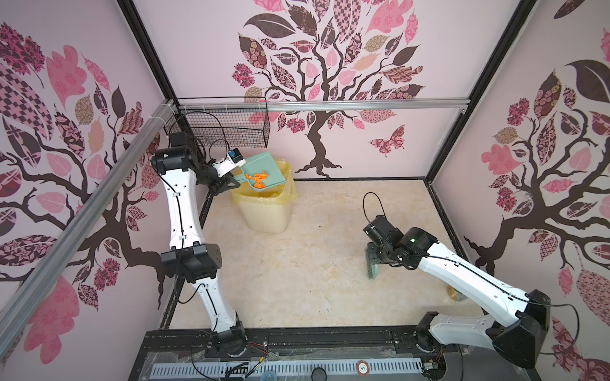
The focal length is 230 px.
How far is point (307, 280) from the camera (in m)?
0.90
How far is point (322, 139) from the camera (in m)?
1.10
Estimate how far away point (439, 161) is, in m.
1.16
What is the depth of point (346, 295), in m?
0.86
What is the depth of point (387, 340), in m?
0.77
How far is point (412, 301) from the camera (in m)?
0.84
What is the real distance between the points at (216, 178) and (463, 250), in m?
1.06
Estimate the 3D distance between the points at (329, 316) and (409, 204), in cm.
66.0
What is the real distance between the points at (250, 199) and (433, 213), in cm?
85.8
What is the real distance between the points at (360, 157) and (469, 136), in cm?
48.4
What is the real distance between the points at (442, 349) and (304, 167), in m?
0.93
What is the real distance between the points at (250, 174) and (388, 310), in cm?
69.2
